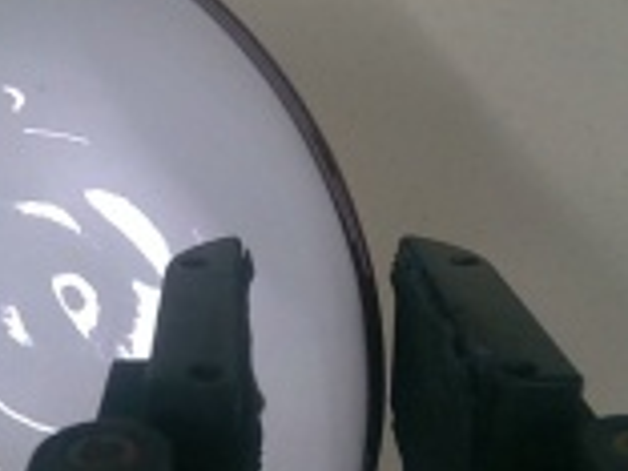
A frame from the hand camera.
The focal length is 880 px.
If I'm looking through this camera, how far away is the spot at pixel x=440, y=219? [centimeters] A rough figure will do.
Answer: Approximately 16 cm.
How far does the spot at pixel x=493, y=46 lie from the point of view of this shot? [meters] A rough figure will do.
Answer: Approximately 0.16 m.
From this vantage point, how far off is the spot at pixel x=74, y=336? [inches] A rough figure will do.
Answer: Approximately 6 in.
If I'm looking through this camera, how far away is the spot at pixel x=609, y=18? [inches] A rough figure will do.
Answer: Approximately 6 in.
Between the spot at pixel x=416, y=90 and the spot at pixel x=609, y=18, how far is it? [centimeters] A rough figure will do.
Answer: Approximately 4 cm.
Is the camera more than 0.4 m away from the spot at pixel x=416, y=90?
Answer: No.
